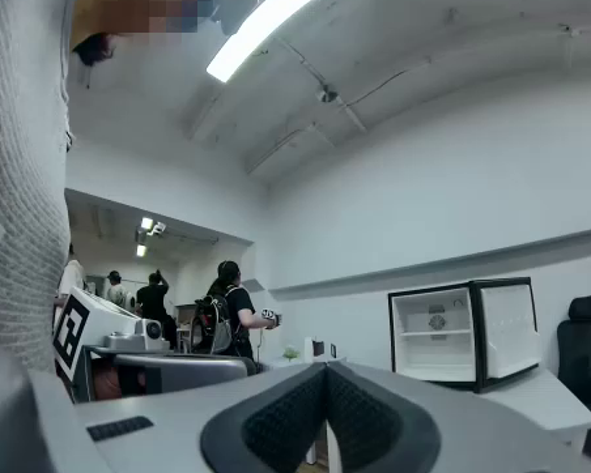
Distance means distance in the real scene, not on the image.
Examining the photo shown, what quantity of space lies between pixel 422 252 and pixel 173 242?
543.6 centimetres

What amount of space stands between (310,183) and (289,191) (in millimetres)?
402

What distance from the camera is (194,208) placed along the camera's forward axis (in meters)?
2.398

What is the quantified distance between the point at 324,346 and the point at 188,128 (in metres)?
3.302

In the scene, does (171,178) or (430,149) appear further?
(171,178)

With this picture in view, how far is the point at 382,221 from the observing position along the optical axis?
5.444 ft

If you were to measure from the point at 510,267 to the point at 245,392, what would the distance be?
1.703 metres

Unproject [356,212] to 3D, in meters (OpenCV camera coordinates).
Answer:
(0.592, -0.250, 1.900)

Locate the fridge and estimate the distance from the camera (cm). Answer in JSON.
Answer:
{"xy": [458, 329], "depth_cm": 74.8}

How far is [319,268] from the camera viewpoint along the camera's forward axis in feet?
6.778

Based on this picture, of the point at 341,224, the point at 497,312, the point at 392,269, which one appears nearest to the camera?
the point at 497,312

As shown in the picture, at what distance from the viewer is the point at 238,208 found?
282.7 cm

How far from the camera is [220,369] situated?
113mm

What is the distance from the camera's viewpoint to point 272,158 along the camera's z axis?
2809 millimetres

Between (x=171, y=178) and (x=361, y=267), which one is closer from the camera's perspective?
(x=361, y=267)

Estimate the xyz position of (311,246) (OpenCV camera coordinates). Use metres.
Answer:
(0.184, 0.109, 2.244)

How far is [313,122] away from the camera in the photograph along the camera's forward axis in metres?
2.215

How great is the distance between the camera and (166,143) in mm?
2323
